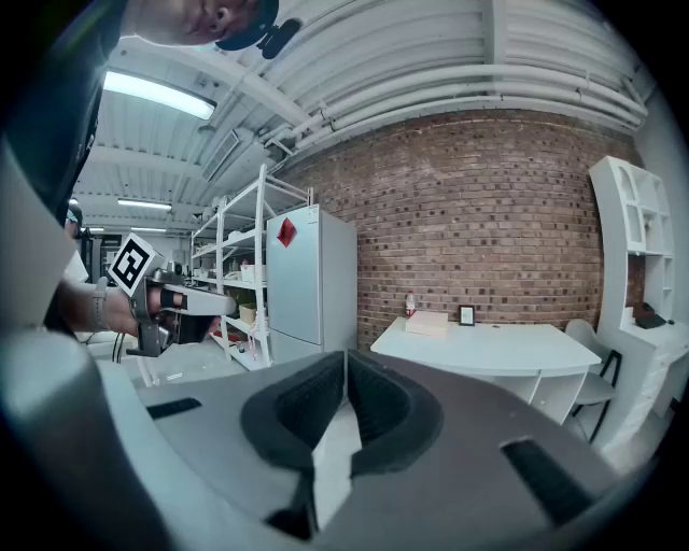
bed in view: 0.
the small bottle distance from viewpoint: 1.190m.
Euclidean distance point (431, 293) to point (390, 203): 0.809m.
